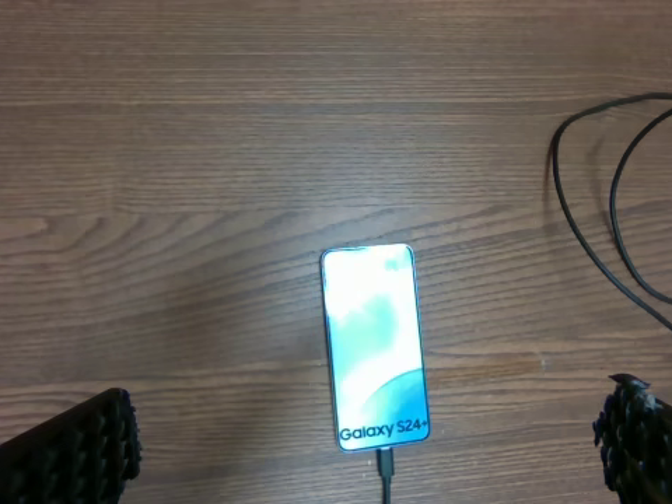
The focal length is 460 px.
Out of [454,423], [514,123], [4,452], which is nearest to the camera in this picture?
[4,452]

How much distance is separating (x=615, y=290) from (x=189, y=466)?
390 millimetres

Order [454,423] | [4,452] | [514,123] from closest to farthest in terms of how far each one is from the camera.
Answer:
1. [4,452]
2. [454,423]
3. [514,123]

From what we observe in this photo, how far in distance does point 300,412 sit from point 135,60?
0.309 m

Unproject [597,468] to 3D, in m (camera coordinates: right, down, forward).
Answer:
(0.228, 0.189, 0.383)

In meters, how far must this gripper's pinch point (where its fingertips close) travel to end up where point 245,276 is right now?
0.278

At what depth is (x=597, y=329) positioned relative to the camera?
0.396 metres

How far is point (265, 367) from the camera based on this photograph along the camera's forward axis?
357mm

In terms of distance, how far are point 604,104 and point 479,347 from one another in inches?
10.28

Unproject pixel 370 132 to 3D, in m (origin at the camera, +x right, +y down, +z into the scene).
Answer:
(0.030, -0.102, 0.388)

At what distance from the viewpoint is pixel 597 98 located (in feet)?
1.378

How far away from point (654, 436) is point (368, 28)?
0.396 metres

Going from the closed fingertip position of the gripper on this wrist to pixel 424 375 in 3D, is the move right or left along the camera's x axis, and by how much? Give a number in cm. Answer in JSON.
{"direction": "right", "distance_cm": 6.9}

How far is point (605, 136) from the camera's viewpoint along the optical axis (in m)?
0.417

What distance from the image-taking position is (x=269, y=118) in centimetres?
37.9

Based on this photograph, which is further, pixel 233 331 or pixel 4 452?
pixel 233 331

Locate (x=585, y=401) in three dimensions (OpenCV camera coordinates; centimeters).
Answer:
(22.0, 13.1, 38.8)

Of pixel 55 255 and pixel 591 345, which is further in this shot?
pixel 591 345

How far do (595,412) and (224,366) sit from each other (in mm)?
320

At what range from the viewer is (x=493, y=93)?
407 millimetres

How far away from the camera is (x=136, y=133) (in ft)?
1.194

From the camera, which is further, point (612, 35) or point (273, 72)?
point (612, 35)

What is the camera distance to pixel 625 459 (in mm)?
84

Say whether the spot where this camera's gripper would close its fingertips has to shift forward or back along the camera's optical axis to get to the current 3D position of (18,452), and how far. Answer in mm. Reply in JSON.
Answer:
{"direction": "back", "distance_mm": 28}

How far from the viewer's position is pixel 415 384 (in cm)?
36.2

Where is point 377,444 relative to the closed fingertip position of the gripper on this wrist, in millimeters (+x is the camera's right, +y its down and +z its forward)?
(29, 117, 259)

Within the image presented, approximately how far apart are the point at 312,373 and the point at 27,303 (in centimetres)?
21.7
